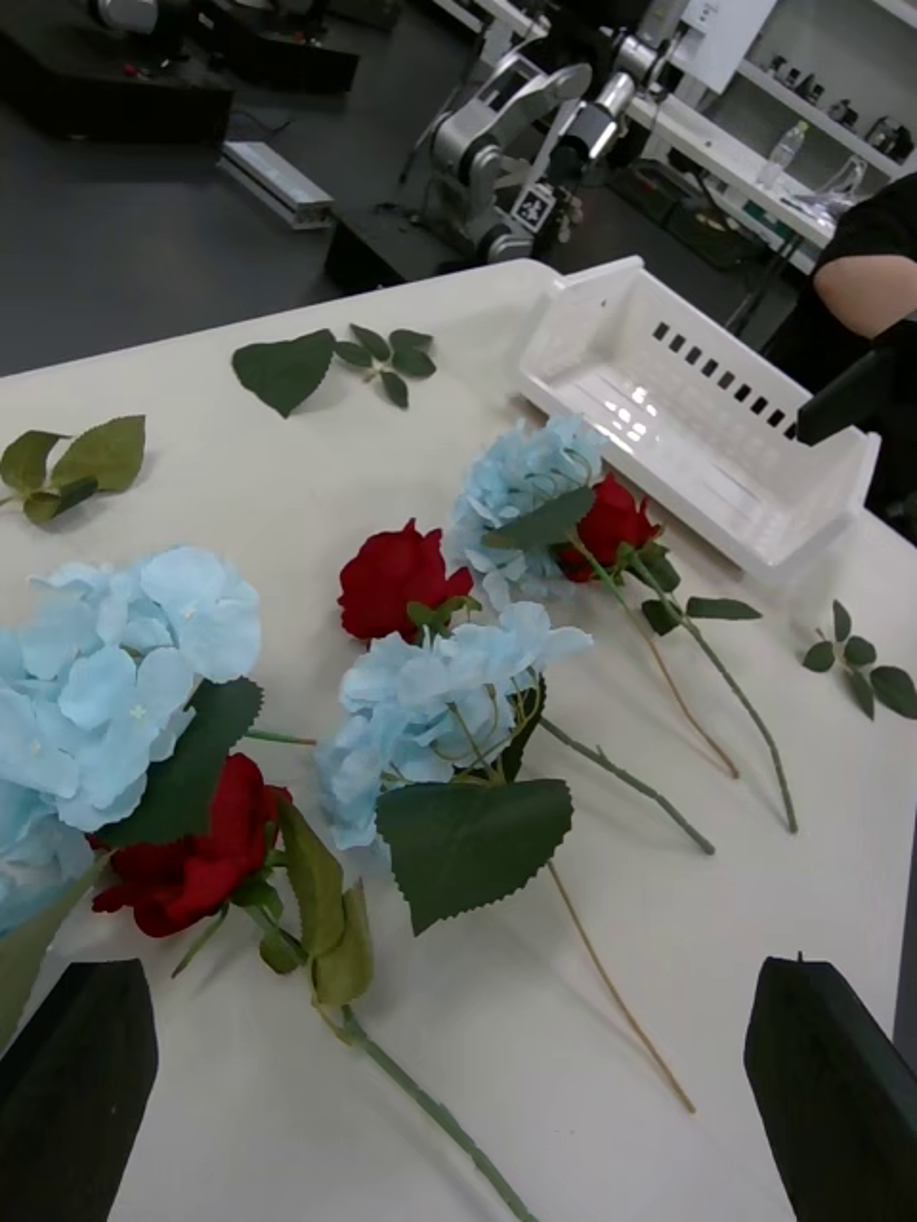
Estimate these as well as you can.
If you measured straight from the red rose near (x=381, y=583) to the red bloom near (x=612, y=516) with a ruler, what would you get?
approx. 21.8 centimetres

Depth to the red rose near (x=381, y=583), please.
approx. 45.6 centimetres

Could you tell me the width of the serrated green leaf near (x=440, y=850)?
approx. 5.1 centimetres

In terms of depth, which comes first from the camera: the serrated green leaf near (x=440, y=850) or the stem near (x=635, y=783)?
the serrated green leaf

